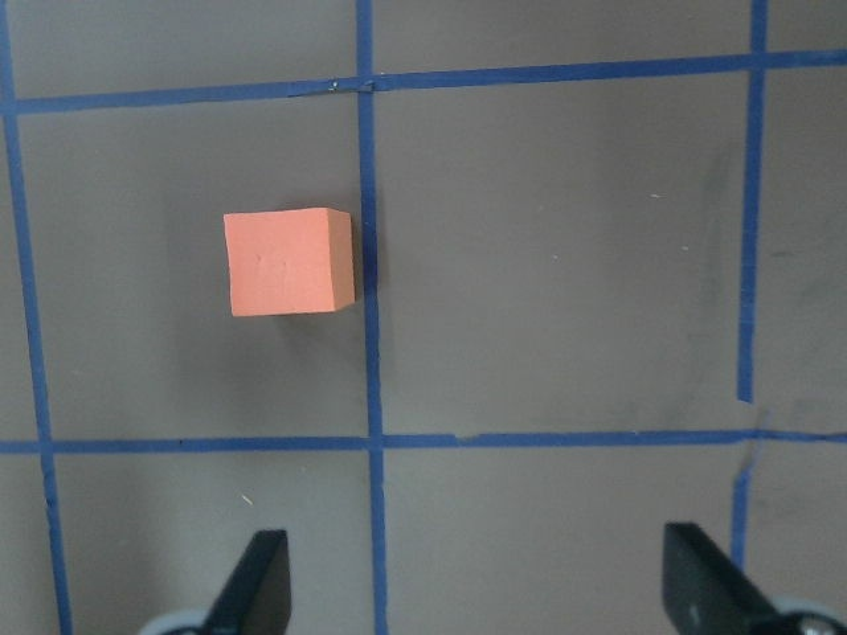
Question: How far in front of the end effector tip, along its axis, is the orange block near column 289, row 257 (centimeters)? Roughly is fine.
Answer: about 19 centimeters

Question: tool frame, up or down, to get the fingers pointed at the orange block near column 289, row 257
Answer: up

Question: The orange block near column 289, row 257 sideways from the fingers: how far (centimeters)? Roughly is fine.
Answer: left 9 centimeters

